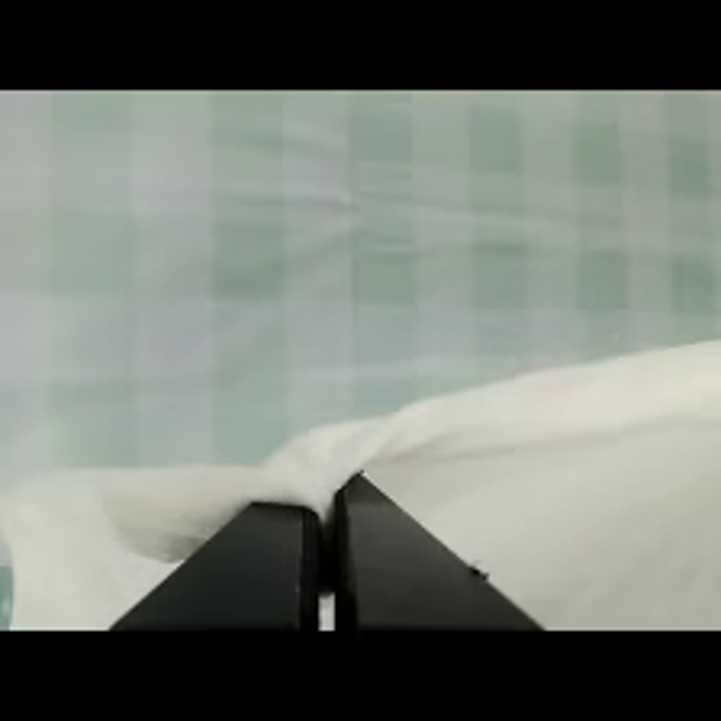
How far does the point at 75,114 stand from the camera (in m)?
0.369

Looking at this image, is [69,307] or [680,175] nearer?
[69,307]

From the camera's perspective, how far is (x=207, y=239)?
39.1cm

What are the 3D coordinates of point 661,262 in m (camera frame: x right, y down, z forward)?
(0.215, -0.073, 0.510)

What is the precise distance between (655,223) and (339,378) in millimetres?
250

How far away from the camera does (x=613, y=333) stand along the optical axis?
0.491 metres

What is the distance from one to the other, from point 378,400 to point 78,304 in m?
0.163

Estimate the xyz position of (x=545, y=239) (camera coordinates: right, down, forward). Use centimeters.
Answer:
(12.8, -8.2, 47.4)

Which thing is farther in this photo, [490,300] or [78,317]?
[490,300]

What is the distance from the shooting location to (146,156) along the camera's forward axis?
381 millimetres

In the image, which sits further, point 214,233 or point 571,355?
point 571,355

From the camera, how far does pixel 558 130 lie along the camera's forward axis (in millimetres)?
482

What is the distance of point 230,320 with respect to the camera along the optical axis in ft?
1.291

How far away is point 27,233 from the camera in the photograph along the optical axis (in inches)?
14.06

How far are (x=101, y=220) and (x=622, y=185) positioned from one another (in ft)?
1.078

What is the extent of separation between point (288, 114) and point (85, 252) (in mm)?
131

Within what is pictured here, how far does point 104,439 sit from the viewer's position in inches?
14.37

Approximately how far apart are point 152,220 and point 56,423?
0.356 ft

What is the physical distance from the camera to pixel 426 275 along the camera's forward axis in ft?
1.444

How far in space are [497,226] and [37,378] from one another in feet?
0.890

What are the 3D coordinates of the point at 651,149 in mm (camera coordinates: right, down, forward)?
(209, -148, 512)
